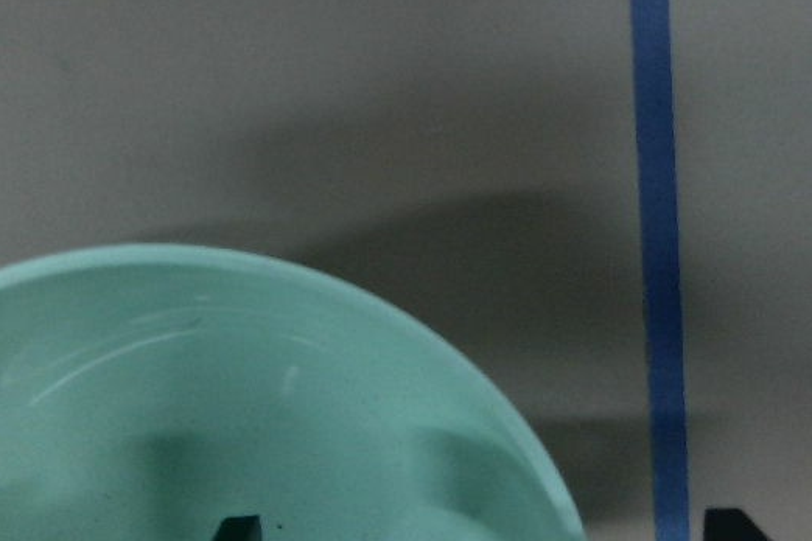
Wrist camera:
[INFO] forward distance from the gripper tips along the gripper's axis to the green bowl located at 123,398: 0.02 m
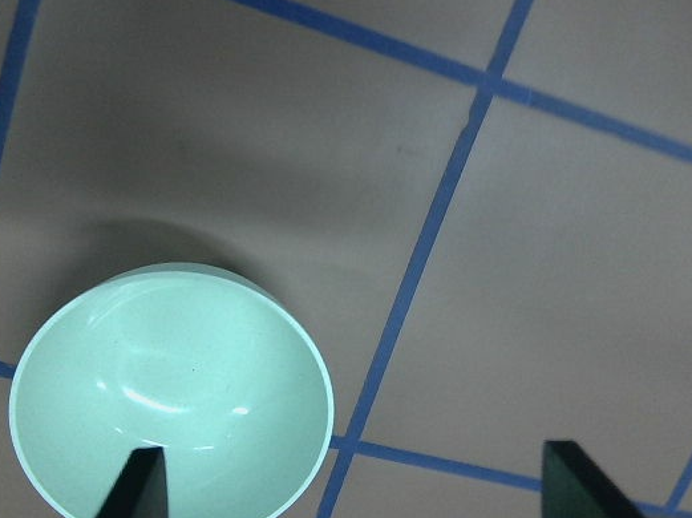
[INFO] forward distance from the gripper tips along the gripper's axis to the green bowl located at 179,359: 0.17 m
